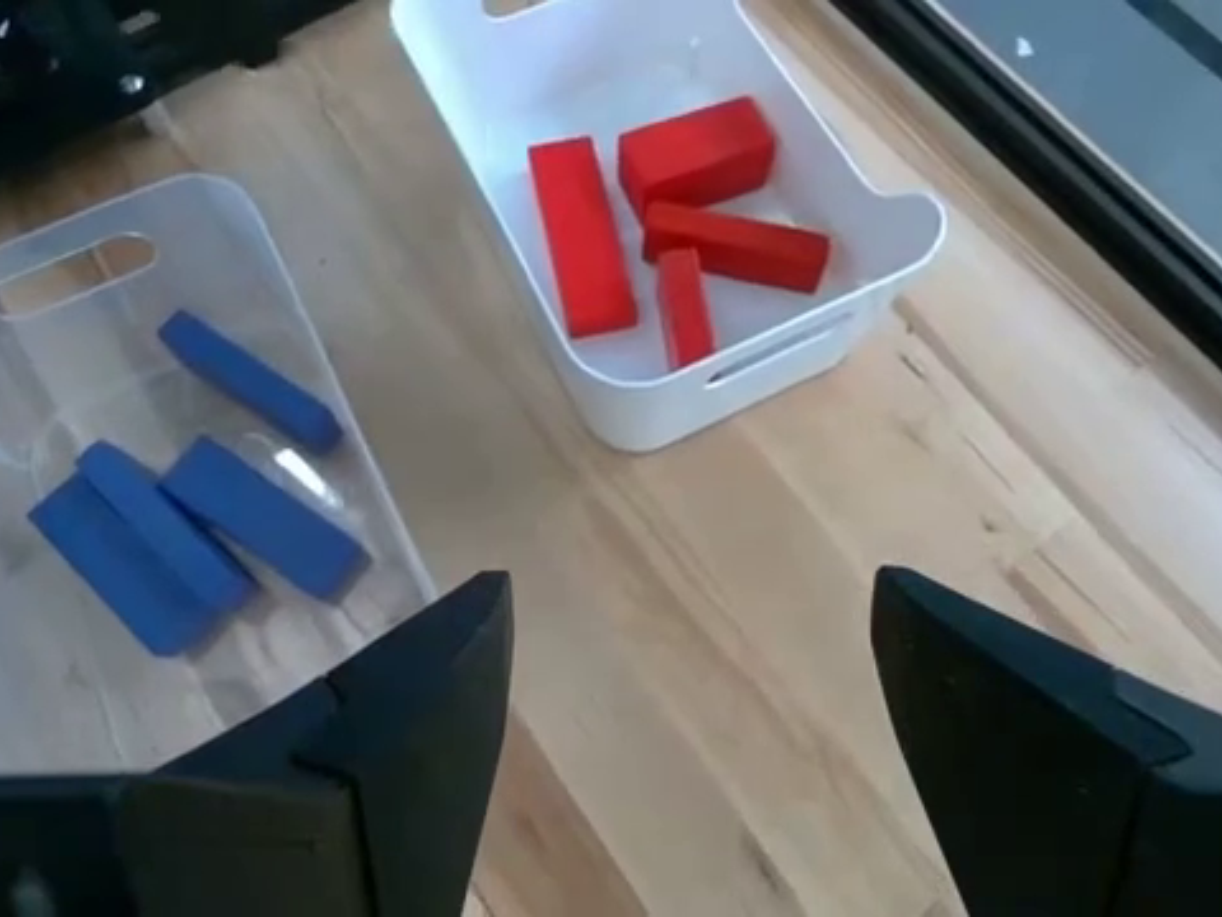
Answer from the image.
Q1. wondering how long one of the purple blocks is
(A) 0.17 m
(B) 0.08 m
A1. (B)

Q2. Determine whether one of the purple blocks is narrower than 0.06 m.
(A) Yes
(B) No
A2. (A)

